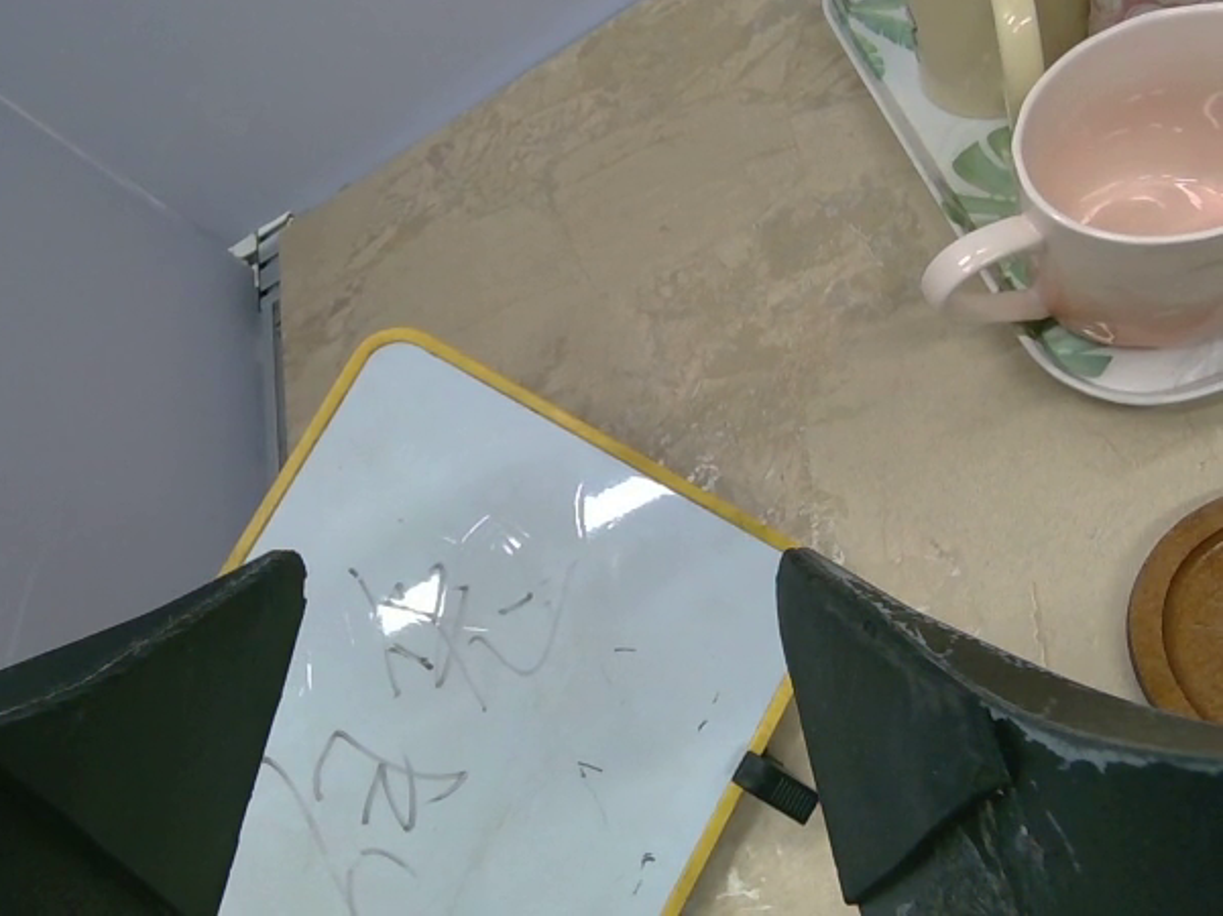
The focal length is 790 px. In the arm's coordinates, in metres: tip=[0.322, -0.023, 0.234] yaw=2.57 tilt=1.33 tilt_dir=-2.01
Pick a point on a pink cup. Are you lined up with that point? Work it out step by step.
Pink cup: at (1142, 186)
Spot straight below the gripper: (806, 709)
Gap right in the image ~ 0.166 m
Gap up in the image ~ 0.187 m
Image right, in the arm's axes = (cos(yaw), sin(yaw)) = (cos(2.57), sin(2.57)) = (-0.841, 0.541)
Image up, in the arm's axes = (-sin(yaw), cos(yaw)) = (-0.541, -0.841)
Move = gap right * image right + gap up * image up = 0.166 * (-0.841, 0.541) + 0.187 * (-0.541, -0.841) = (-0.241, -0.067) m
Target = tip + move = (0.322, -0.023) + (-0.241, -0.067) = (0.081, -0.090) m
Length of the move = sqrt((-0.241)**2 + (-0.067)**2) = 0.250 m
Lined up (within 0.02 m)? 0.250 >= 0.02, so no
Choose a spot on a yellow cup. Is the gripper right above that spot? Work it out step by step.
Yellow cup: at (971, 21)
Spot straight below the gripper: (806, 709)
Gap right in the image ~ 0.120 m
Gap up in the image ~ 0.253 m
Image right, in the arm's axes = (cos(yaw), sin(yaw)) = (cos(2.57), sin(2.57)) = (-0.841, 0.541)
Image up, in the arm's axes = (-sin(yaw), cos(yaw)) = (-0.541, -0.841)
Move = gap right * image right + gap up * image up = 0.120 * (-0.841, 0.541) + 0.253 * (-0.541, -0.841) = (-0.238, -0.148) m
Target = tip + move = (0.322, -0.023) + (-0.238, -0.148) = (0.084, -0.171) m
Length of the move = sqrt((-0.238)**2 + (-0.148)**2) = 0.280 m
Lined up (within 0.02 m)? 0.280 >= 0.02, so no
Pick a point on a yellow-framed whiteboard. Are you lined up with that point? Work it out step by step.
Yellow-framed whiteboard: at (511, 630)
Spot straight below the gripper: (806, 709)
Gap right in the image ~ -0.089 m
Gap up in the image ~ 0.025 m
Image right, in the arm's axes = (cos(yaw), sin(yaw)) = (cos(2.57), sin(2.57)) = (-0.841, 0.541)
Image up, in the arm's axes = (-sin(yaw), cos(yaw)) = (-0.541, -0.841)
Move = gap right * image right + gap up * image up = -0.089 * (-0.841, 0.541) + 0.025 * (-0.541, -0.841) = (0.061, -0.069) m
Target = tip + move = (0.322, -0.023) + (0.061, -0.069) = (0.383, -0.092) m
Length of the move = sqrt(0.061**2 + (-0.069)**2) = 0.092 m
Lined up (within 0.02 m)? 0.092 >= 0.02, so no
